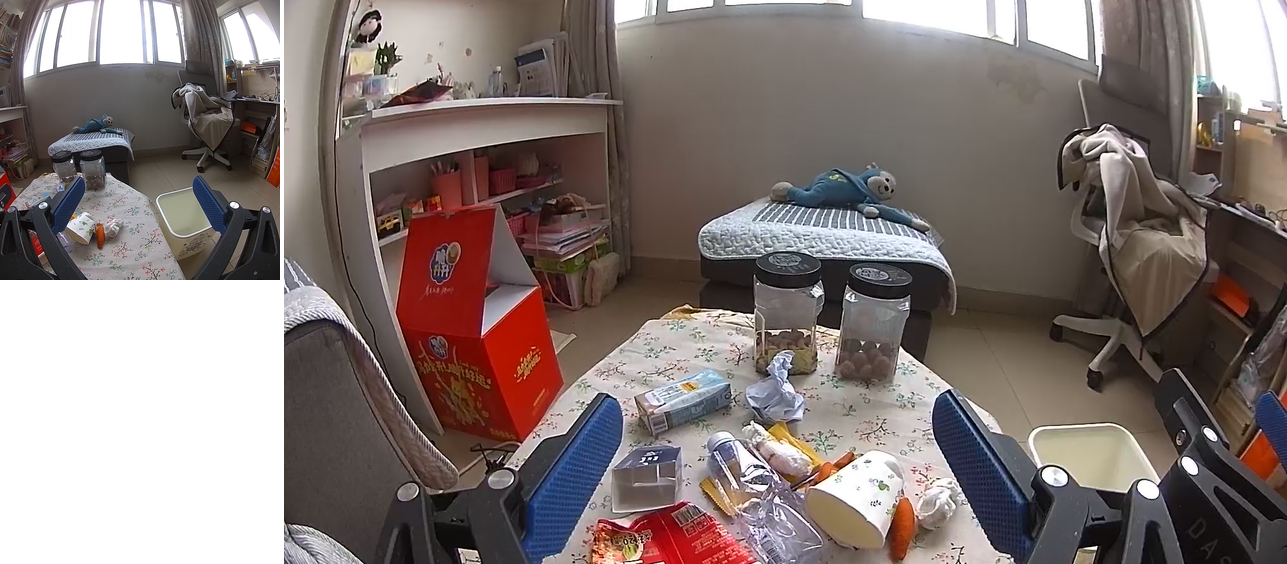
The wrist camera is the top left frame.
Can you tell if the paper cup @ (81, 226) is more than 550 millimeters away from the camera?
No.
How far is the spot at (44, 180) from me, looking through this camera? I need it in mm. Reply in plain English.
The distance between the camera and the spot at (44, 180) comes out to 543 millimeters.
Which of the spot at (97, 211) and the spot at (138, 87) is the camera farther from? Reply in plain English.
Comparing the spot at (138, 87) and the spot at (97, 211), the more distant object is the spot at (138, 87).
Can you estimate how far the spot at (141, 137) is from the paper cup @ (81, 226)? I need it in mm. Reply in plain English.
The straight-line distance between the paper cup @ (81, 226) and the spot at (141, 137) is 1251 millimeters.
